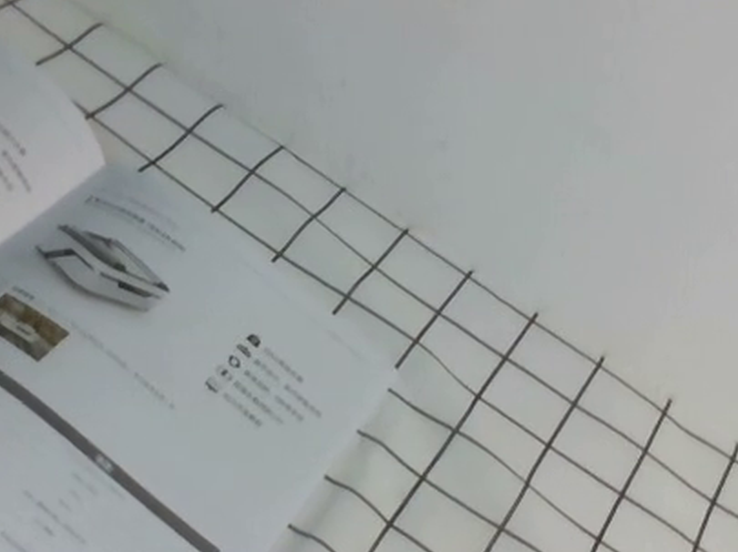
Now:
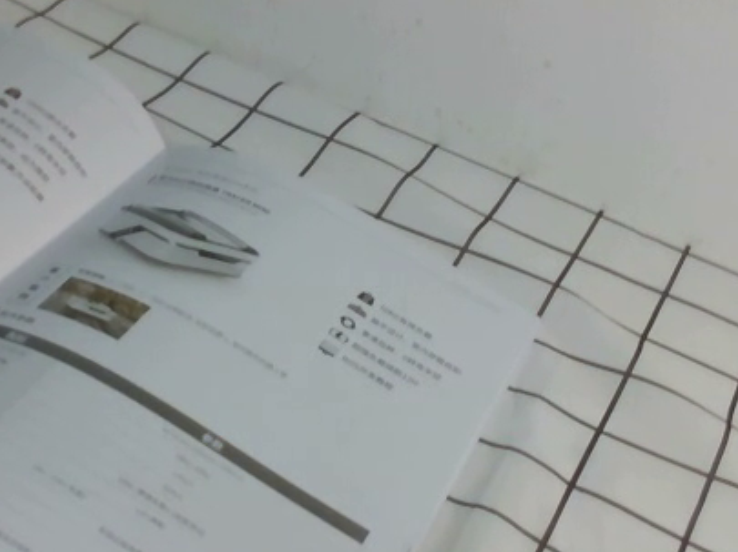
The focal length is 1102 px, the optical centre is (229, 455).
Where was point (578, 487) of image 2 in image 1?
[394, 526]
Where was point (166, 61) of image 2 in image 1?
[120, 68]
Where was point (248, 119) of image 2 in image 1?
[184, 140]
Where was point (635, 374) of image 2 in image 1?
[461, 431]
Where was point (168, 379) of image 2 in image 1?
[75, 401]
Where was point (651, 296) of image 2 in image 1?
[493, 358]
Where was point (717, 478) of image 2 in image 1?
[505, 530]
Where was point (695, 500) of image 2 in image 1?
[483, 547]
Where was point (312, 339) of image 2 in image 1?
[201, 375]
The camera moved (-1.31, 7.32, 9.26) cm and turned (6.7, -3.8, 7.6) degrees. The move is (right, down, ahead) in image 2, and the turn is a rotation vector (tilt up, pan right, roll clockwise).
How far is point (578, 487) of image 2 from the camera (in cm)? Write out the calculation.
In image 1: (394, 526)
Lens distortion: small
Without the rotation = (394, 526) rotated by (-6.7, 3.8, -7.6) degrees = (489, 630)
Disparity in y = 630 - 487 = 143 px
Pixels from centre = 630 - 455 = 175 px
Depth = (focal length · move down - pixels from centre · move ahead) / disparity = (1102 · 7.32 - 175 · 9.26) / 143 = (8066.64 - 1620.5) / 143 = 6446.14 / 143 = 45.1 cm
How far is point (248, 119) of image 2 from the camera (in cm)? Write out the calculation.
In image 1: (184, 140)
Lens distortion: small
Without the rotation = (184, 140) rotated by (-6.7, 3.8, -7.6) degrees = (225, 279)
Disparity in y = 279 - 119 = 160 px
Pixels from centre = 279 - 455 = -176 px
Depth = (focal length · move down - pixels from centre · move ahead) / disparity = (1102 · 7.32 - (-176) · 9.26) / 160 = (8066.64 - (-1629.76)) / 160 = 9696.4 / 160 = 60.6 cm
